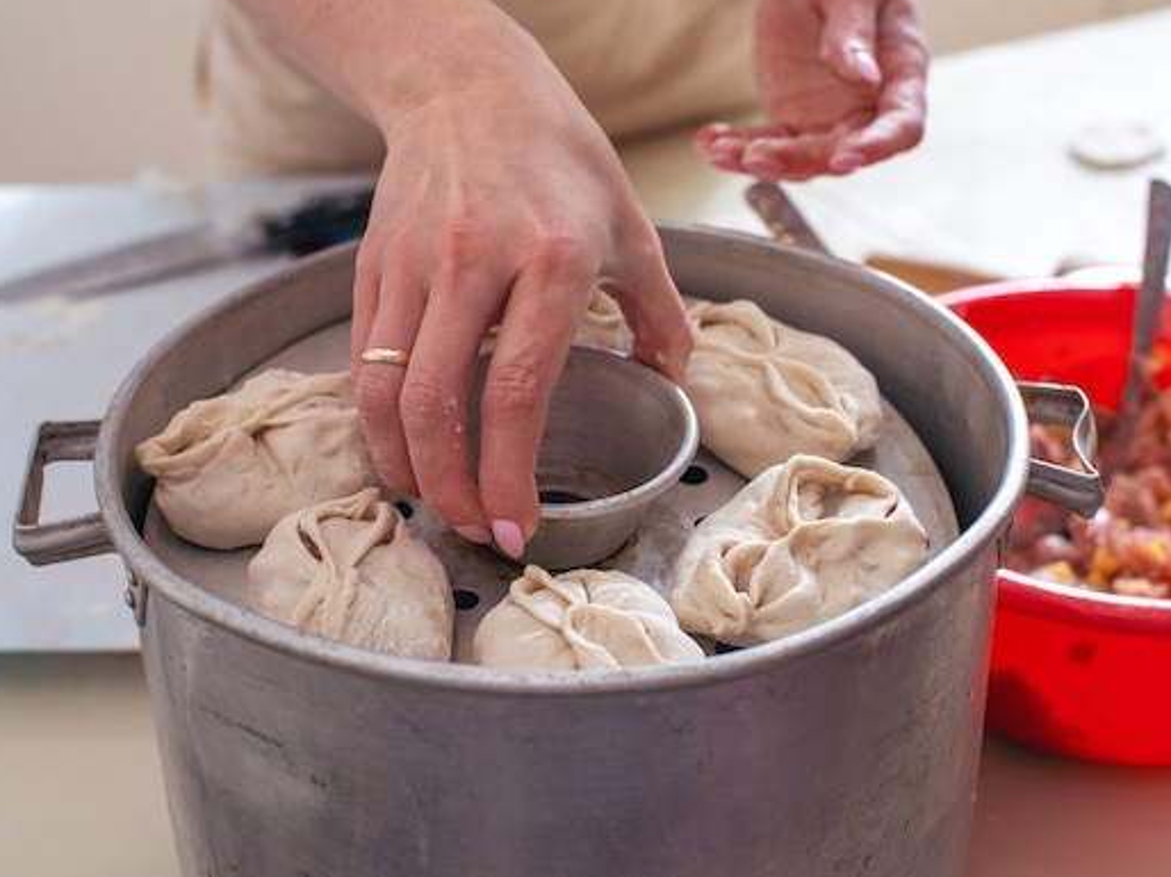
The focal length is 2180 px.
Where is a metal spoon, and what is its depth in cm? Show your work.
Location: (1144, 317)
Edge pixels: (1115, 470), (1169, 185)
Size in the image = sqrt((1169 - 1115)^2 + (470 - 185)^2) = 290 px
True size ≈ 12.8 cm
Distance from the camera = focal length * true size / size in the image = 2180 * 12.8 / 290 = 96.2 cm
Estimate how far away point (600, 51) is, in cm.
128.6
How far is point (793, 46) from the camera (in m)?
1.007
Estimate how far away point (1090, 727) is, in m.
0.813
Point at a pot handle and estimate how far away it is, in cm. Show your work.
Location: (33, 500)
Edge pixels: (53, 561), (62, 422)
Size in the image = sqrt((62 - 53)^2 + (561 - 422)^2) = 139 px
True size ≈ 4.3 cm
Distance from the camera = focal length * true size / size in the image = 2180 * 4.3 / 139 = 67.4 cm
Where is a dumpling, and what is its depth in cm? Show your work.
Location: (793, 552)
Edge pixels: (670, 602), (910, 506)
Size in the image = sqrt((910 - 670)^2 + (602 - 506)^2) = 258 px
True size ≈ 8.3 cm
Distance from the camera = focal length * true size / size in the image = 2180 * 8.3 / 258 = 70.1 cm
